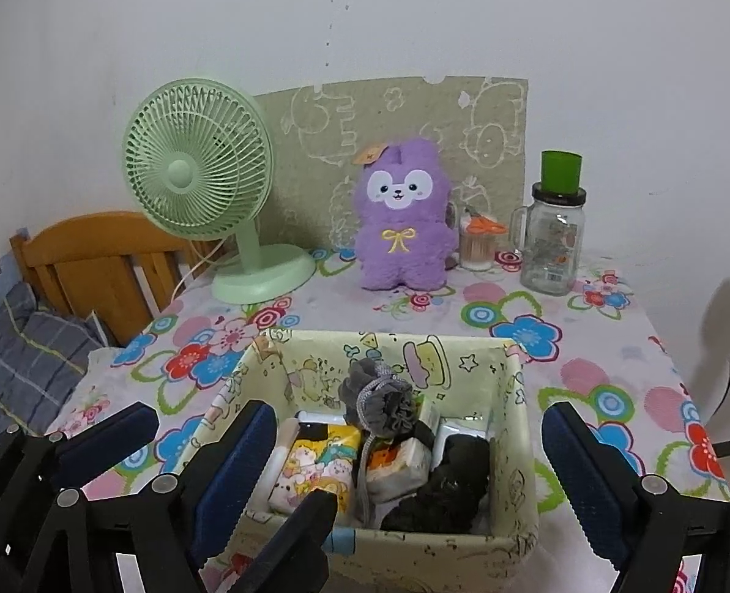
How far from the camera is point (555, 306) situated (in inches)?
17.24

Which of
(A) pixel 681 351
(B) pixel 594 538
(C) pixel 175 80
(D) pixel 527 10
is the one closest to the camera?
(B) pixel 594 538

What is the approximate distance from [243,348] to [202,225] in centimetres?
16.6

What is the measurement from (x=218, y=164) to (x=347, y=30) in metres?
0.294

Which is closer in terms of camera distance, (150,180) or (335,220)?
(150,180)

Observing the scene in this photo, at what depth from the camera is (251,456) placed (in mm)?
96

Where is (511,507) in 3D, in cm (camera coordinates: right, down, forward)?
(7.1, 10.7, 15.8)

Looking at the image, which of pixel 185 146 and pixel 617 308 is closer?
pixel 185 146

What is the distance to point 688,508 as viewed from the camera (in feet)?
0.162

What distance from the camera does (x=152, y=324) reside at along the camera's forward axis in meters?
0.513

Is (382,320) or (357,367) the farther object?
(382,320)

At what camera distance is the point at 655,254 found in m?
0.522

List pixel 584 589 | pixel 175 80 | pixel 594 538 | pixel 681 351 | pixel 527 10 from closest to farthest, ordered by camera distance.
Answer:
pixel 594 538 → pixel 584 589 → pixel 175 80 → pixel 527 10 → pixel 681 351

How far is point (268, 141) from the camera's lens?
402 millimetres

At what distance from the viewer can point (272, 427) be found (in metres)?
0.111

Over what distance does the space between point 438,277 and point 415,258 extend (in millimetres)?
42

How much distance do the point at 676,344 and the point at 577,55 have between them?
0.610m

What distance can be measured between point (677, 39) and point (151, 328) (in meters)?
0.935

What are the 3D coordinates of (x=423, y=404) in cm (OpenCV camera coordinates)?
(4.2, 7.9, 26.5)

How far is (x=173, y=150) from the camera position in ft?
1.252

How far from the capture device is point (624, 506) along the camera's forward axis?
0.057 m

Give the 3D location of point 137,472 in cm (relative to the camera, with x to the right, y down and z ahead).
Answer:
(-22.5, 16.5, 28.7)

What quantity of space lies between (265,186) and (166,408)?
0.282m
